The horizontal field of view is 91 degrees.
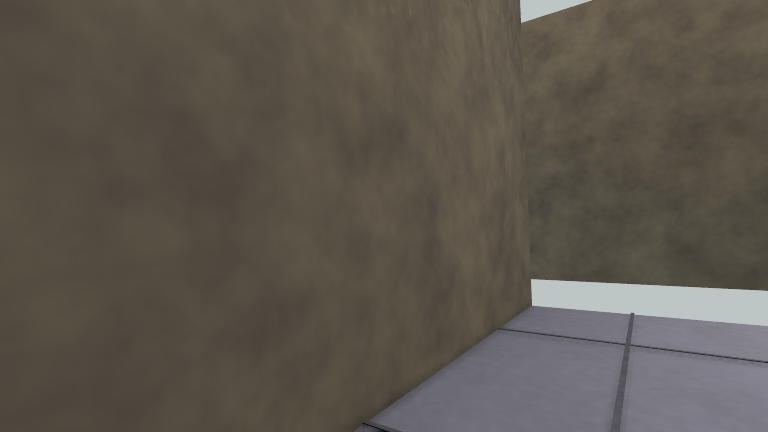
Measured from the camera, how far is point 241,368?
71.1cm

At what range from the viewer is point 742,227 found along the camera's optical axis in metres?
2.918

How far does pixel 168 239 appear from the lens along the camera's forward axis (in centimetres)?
61.2

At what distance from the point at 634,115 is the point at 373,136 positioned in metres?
3.210

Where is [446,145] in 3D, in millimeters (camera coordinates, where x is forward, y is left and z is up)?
(1501, -246, 277)

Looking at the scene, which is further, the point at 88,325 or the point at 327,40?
the point at 327,40

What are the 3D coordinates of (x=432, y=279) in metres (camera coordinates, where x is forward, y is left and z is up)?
(1.355, -0.172, -0.226)

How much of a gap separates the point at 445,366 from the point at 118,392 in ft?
3.609

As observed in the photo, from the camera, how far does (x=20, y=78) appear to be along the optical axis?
1.555 ft

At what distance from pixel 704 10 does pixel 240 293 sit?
4.113 m

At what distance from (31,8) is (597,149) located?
3852 mm

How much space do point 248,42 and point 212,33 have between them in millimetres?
77

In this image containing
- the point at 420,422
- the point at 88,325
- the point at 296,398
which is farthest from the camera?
the point at 420,422

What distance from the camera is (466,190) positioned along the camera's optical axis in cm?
165.0

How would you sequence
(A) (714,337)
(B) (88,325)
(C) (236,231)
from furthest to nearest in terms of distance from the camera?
(A) (714,337), (C) (236,231), (B) (88,325)

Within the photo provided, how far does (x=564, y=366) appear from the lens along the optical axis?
4.536ft

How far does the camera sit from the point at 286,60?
83.5 centimetres

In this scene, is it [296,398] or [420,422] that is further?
[420,422]

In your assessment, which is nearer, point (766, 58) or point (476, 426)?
point (476, 426)

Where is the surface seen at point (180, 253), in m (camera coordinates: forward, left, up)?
(0.627, 0.335, -0.062)

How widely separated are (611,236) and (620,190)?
1.359 ft

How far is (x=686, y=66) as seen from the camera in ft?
10.266

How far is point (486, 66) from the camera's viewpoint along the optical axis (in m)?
1.939
